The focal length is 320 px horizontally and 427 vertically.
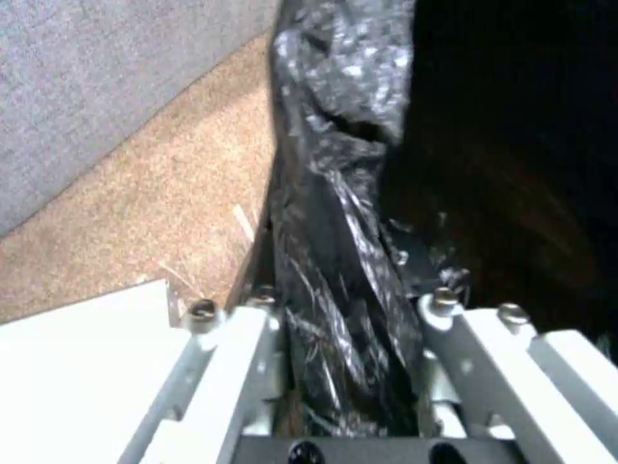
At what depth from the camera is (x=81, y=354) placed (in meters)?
0.239

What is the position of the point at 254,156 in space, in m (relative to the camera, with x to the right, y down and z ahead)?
(-0.064, -0.064, 0.364)

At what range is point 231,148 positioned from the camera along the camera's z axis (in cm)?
36.1

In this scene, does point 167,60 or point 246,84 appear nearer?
point 167,60

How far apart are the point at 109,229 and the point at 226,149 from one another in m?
0.134

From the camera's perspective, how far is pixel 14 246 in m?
0.287

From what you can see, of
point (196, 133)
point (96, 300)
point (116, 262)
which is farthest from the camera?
point (196, 133)

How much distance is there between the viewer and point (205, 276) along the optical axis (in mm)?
310

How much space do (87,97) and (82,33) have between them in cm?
4.7

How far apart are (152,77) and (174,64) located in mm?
27

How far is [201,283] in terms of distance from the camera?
0.307 m

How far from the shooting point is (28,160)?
265 millimetres

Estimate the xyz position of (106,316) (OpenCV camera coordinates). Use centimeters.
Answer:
(-16.5, 5.3, 25.1)

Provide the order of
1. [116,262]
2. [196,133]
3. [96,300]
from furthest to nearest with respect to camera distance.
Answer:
[196,133] > [116,262] > [96,300]

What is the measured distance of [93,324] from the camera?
248 mm

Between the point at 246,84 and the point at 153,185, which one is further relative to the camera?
the point at 246,84

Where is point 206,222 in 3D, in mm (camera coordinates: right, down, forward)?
(-109, -6, 329)

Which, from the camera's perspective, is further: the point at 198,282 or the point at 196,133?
the point at 196,133

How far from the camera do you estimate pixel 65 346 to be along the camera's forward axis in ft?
0.785

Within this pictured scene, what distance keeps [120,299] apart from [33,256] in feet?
0.356

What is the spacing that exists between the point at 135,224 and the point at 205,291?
0.294 ft

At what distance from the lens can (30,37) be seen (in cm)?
21.8

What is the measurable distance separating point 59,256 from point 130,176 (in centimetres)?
8.6
